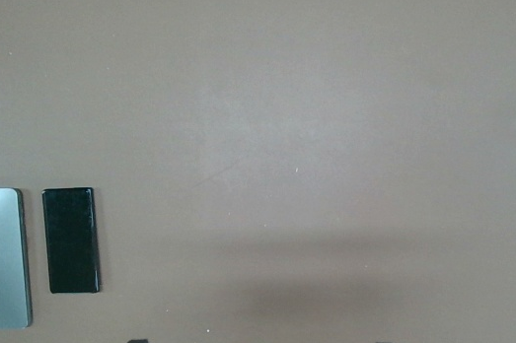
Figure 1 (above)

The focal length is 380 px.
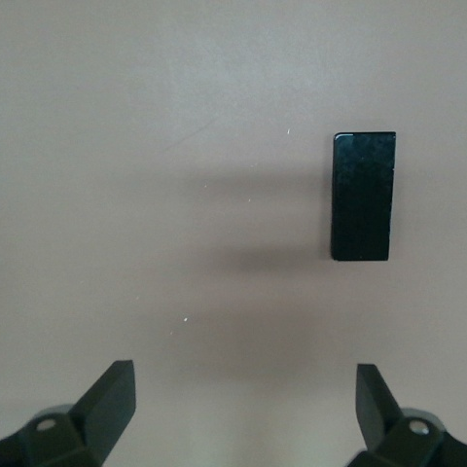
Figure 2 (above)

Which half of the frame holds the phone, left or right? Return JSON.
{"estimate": "right"}
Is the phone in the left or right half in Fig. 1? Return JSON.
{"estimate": "left"}
